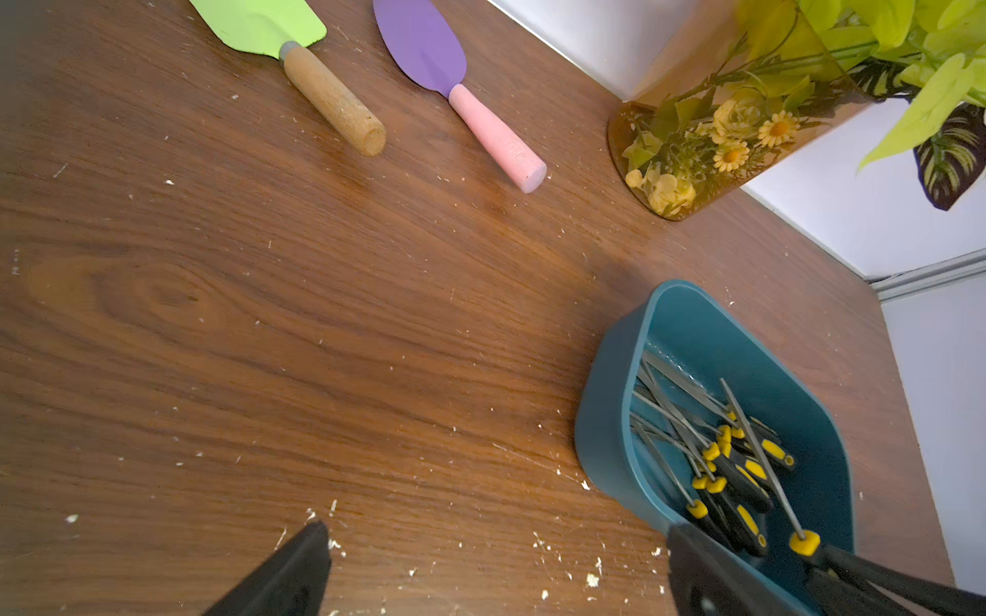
1. Aligning with the green trowel near (275, 29). Lateral correction? Vertical correction (millimetres)?
Left 152 mm, up 157 mm
2. Operator check: the purple trowel near (419, 37) left or right of TCP?
Left
3. how far to the amber plant jar from the fingertips
Report lengths in millimetres.
360 mm
4. Range to the purple trowel near (419, 37) (millimetres)?
295 mm
5. How far forward must the end effector still travel before its fingertips draw even with the green trowel near (275, 29) (millimetres)?
243 mm
